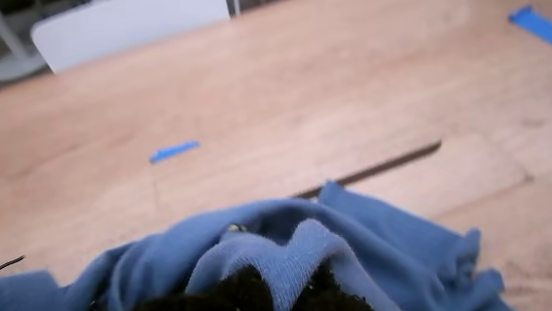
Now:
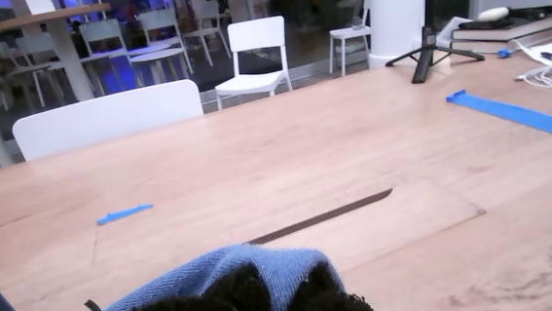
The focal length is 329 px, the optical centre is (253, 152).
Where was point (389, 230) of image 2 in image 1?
[437, 192]
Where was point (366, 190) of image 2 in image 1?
[415, 141]
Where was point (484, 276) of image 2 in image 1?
[521, 250]
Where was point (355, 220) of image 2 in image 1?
[403, 178]
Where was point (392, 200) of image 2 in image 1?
[440, 157]
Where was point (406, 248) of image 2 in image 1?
[452, 214]
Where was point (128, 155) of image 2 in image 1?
[158, 74]
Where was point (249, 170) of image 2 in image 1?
[291, 105]
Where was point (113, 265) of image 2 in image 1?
[176, 210]
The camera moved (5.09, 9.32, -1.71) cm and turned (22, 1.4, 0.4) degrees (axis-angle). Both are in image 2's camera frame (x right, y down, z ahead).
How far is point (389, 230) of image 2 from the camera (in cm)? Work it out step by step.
Match in image 1: (437, 192)
Lens distortion: small
Corrected for the turn = (437, 192) rotated by (-22, -1.4, -0.4) degrees = (451, 331)
Shift in y = 331 - 230 = 101 px
Pixels from centre = 331 - 152 = 179 px
Depth = (focal length * move down - pixels from centre * move ahead) / shift = (329 * 9.32 - 179 * (-1.71)) / 101 = (3066.28 - (-306.09)) / 101 = 3372.37 / 101 = 33.4 cm
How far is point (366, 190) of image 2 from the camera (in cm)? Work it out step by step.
Match in image 1: (415, 141)
Lens distortion: small
Corrected for the turn = (415, 141) rotated by (-22, -1.4, -0.4) degrees = (415, 270)
Shift in y = 270 - 190 = 80 px
Pixels from centre = 270 - 152 = 118 px
Depth = (focal length * move down - pixels from centre * move ahead) / shift = (329 * 9.32 - 118 * (-1.71)) / 80 = (3066.28 - (-201.78)) / 80 = 3268.06 / 80 = 40.9 cm
